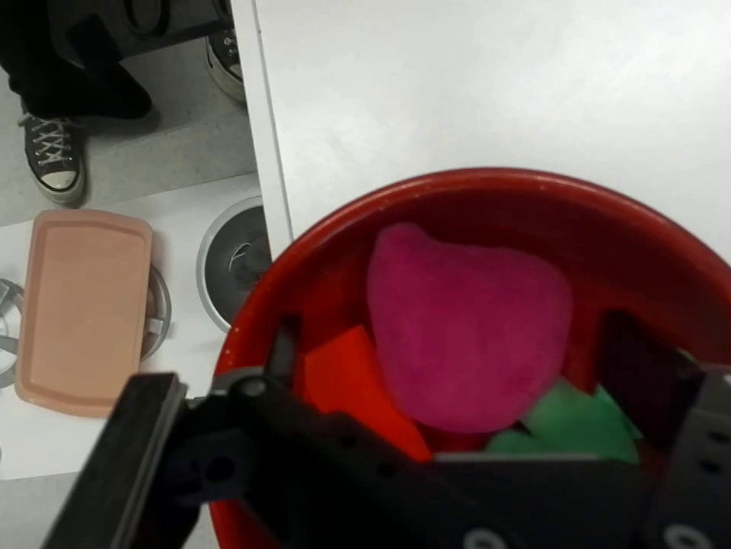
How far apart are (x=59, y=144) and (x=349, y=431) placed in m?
1.158

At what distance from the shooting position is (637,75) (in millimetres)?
201

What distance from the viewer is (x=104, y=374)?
616mm

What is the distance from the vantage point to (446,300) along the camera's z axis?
6.74 inches

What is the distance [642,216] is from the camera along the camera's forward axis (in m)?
0.152

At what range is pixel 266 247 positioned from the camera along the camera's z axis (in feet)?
2.104

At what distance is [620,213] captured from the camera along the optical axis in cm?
15.4

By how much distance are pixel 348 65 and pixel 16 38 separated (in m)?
0.858

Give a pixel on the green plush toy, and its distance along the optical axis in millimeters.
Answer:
(574, 423), 174 millimeters

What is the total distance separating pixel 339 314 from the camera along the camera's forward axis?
0.187 meters

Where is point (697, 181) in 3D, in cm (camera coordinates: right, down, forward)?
(11.5, -3.2, 19.6)

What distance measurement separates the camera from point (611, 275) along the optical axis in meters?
0.171

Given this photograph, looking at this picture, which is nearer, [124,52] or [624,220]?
[624,220]

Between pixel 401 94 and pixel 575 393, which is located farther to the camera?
pixel 401 94

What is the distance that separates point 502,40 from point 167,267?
0.512 m

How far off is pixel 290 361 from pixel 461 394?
0.064 m

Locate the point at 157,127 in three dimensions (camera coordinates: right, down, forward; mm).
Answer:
(-414, -292, 1102)
